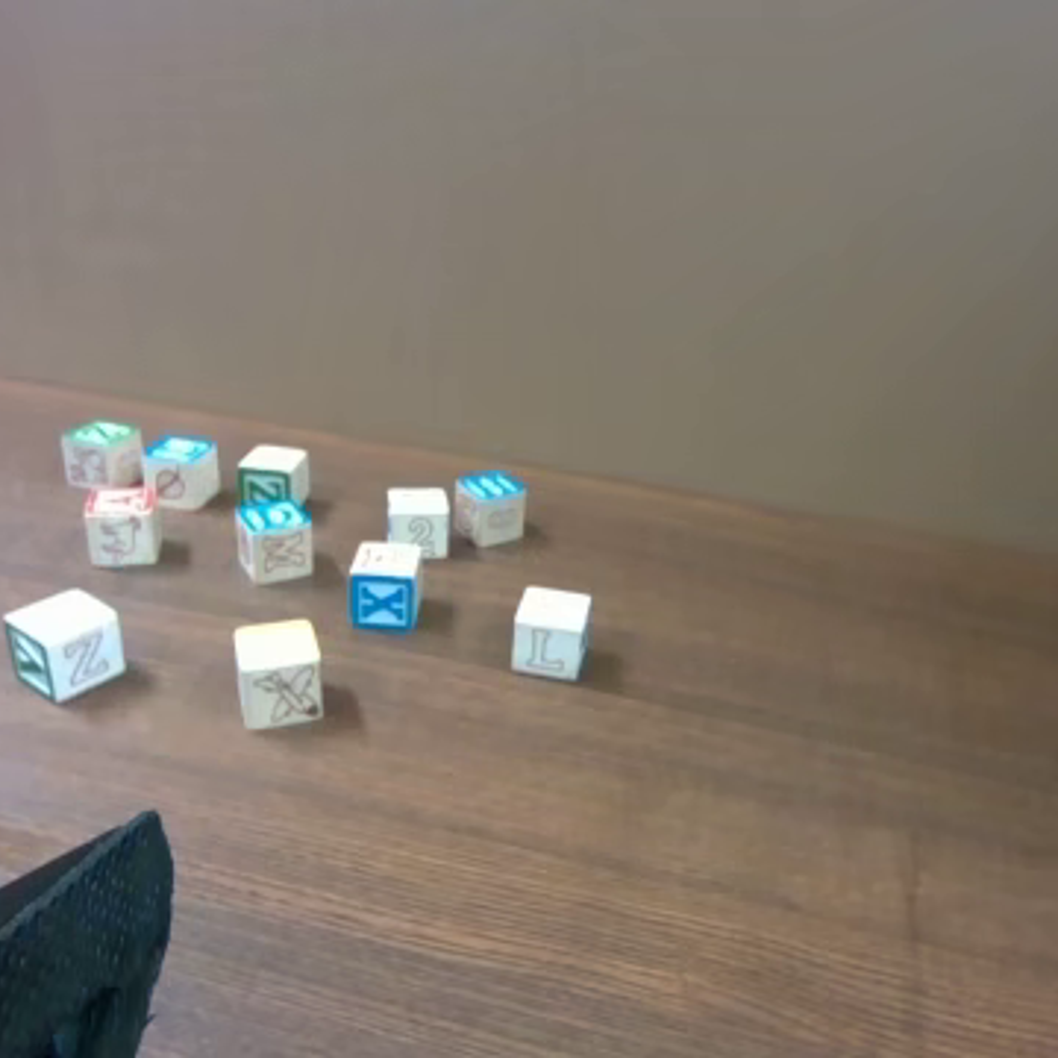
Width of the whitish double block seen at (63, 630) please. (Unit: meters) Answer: Around 0.043 m.
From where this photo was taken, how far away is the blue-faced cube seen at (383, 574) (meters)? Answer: Around 0.441 m.
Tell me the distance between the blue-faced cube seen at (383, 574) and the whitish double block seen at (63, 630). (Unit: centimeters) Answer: Around 13.0 cm.
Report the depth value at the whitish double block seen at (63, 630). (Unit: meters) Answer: Around 0.371 m.
